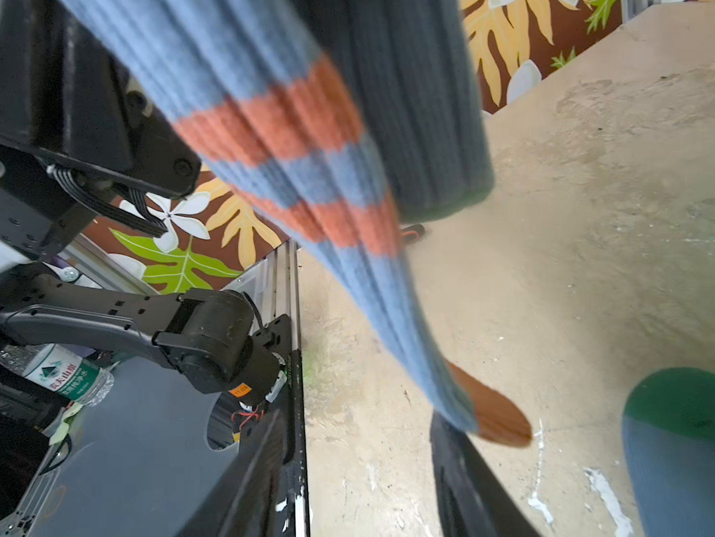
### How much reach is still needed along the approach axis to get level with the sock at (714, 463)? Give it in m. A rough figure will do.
Approximately 0.05 metres.

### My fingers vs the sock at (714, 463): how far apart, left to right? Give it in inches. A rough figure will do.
Right by 8 inches.

